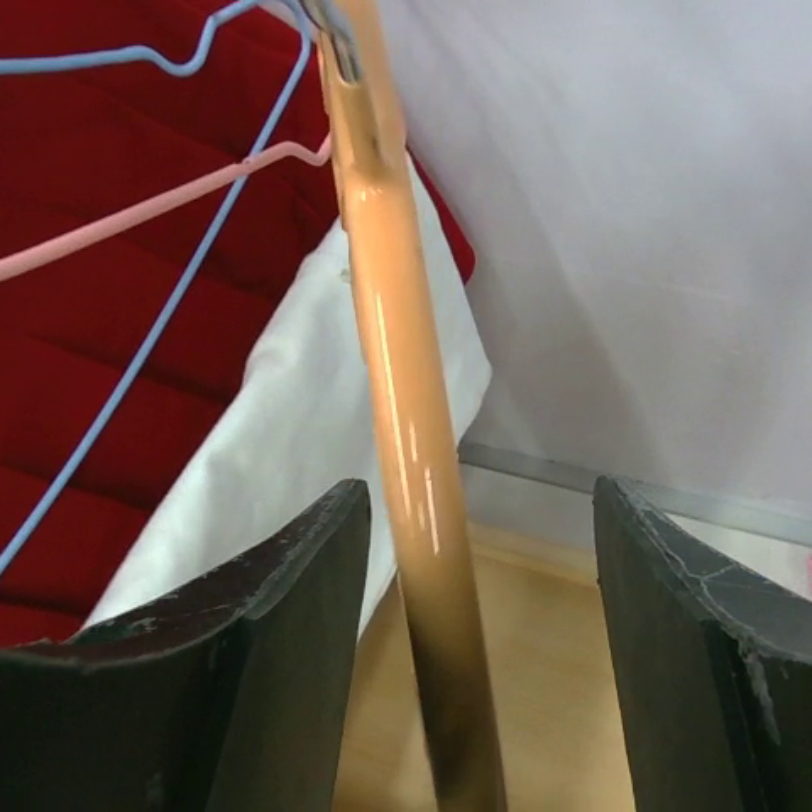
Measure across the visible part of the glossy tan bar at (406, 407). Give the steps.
Real span ≈ 1.1 cm
Edge pixels: (374, 412), (448, 401)
Span in the image = √((448 − 374)² + (412 − 401)²) = 75 px
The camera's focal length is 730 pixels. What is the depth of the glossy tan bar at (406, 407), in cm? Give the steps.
Depth = focal length × real span ÷ span in the image = 730 × 1.1 ÷ 75 = 10.7 cm
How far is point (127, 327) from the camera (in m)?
0.298
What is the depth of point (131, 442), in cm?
32.1
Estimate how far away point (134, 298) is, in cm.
29.7
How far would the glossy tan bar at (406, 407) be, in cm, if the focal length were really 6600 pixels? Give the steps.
Depth = focal length × real span ÷ span in the image = 6600 × 1.1 ÷ 75 = 96.8 cm
